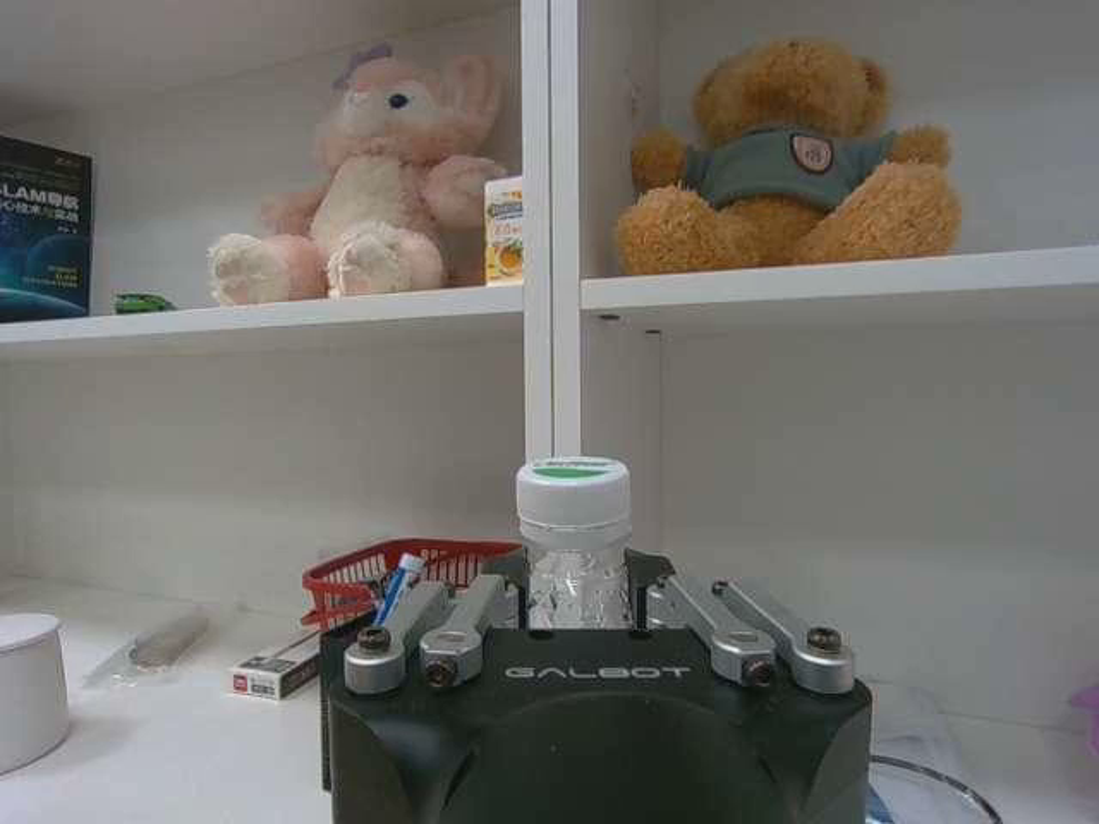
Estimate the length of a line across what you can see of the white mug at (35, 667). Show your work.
Actual size ≈ 10.8 cm
Edge pixels: (35, 613), (35, 761)
Apparent size = 761 - 613 = 148 px
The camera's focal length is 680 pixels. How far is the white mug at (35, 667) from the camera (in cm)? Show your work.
Distance = focal length · actual size / apparent size = 680 · 10.8 / 148 = 49.6 cm
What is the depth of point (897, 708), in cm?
53.1
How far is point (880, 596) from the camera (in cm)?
58.0
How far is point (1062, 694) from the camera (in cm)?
53.3
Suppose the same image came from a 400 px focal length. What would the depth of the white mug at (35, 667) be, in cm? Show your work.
Distance = focal length · actual size / apparent size = 400 · 10.8 / 148 = 29.2 cm
